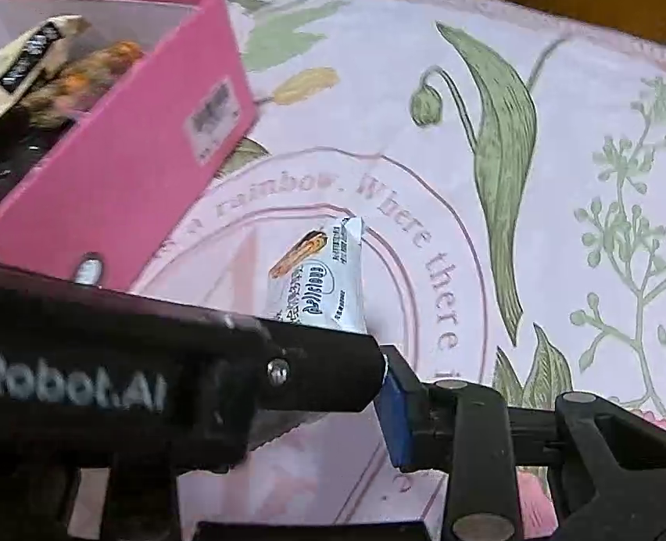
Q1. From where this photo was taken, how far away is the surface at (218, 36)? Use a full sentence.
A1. From where the picture was taken, the surface at (218, 36) is about 32.8 centimetres away.

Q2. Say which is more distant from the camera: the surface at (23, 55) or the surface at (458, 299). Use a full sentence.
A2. Of the surface at (23, 55) and the surface at (458, 299), the more distant from the viewpoint is the surface at (23, 55).

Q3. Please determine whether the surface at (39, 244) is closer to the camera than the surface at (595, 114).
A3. Yep.

